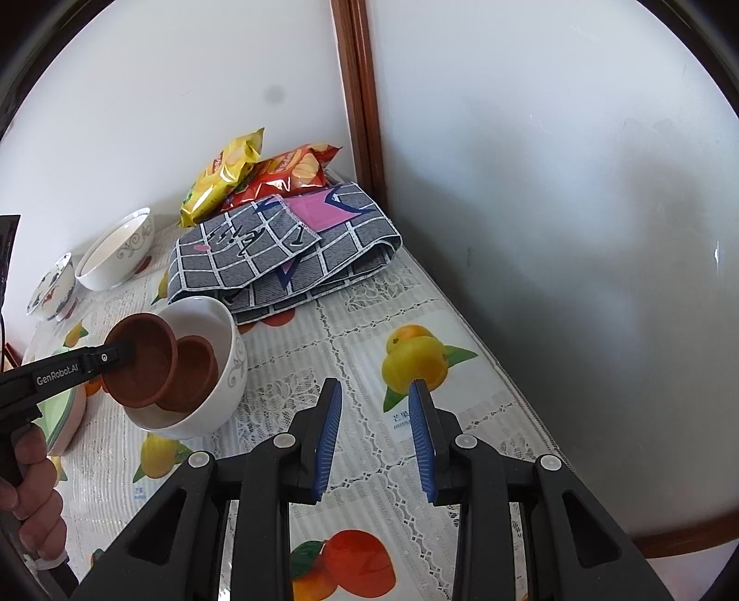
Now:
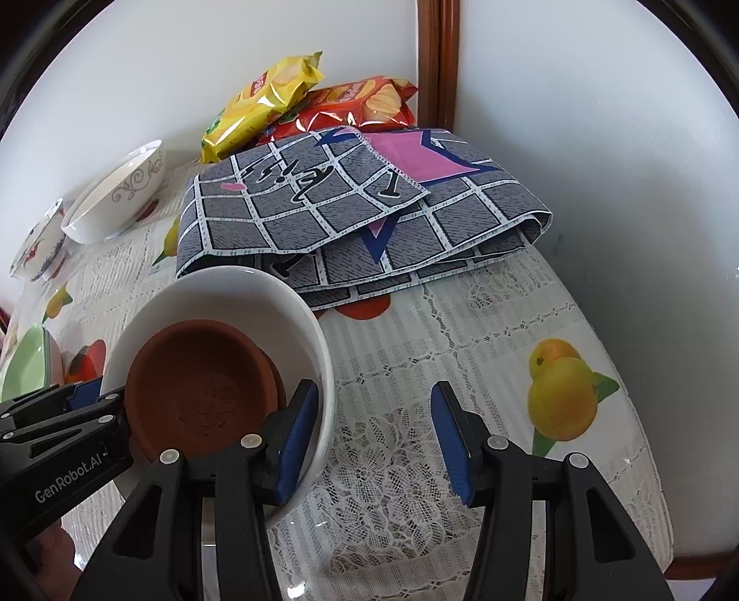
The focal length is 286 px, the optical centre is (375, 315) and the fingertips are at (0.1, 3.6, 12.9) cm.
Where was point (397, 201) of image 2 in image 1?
[300, 247]
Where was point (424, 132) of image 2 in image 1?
[334, 189]
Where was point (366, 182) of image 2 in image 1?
[284, 236]
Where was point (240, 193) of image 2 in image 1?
[206, 252]
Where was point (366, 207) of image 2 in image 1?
[281, 254]
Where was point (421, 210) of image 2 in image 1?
[316, 251]
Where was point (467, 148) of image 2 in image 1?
[358, 197]
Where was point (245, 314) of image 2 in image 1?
[203, 322]
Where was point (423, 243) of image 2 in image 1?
[312, 273]
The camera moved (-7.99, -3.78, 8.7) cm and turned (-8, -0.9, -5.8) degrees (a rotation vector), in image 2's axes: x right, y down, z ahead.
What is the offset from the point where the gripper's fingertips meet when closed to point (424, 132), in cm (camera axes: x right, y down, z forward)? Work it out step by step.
In image 1: (334, 189)
Lens distortion: too large to triangulate
Depth by eye ≈ 23.4 cm
Right of the camera ≈ 4.8 cm
Down from the camera ≈ -17.8 cm
From the fingertips = (right, down, depth) - fingertips = (4.8, -17.8, 23.4) - (0.1, 3.6, 12.9) = (4.7, -21.4, 10.5) cm
If I closed now, would that point be between the fingertips? no
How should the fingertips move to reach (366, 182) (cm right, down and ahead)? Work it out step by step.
In image 1: (284, 236)
Lens distortion: too large to triangulate
Depth by eye ≈ 20.1 cm
Right of the camera ≈ -0.6 cm
Down from the camera ≈ -10.1 cm
From the fingertips = (right, down, depth) - fingertips = (-0.6, -10.1, 20.1) - (0.1, 3.6, 12.9) = (-0.7, -13.7, 7.2) cm
If I closed now, would that point be between the fingertips? no
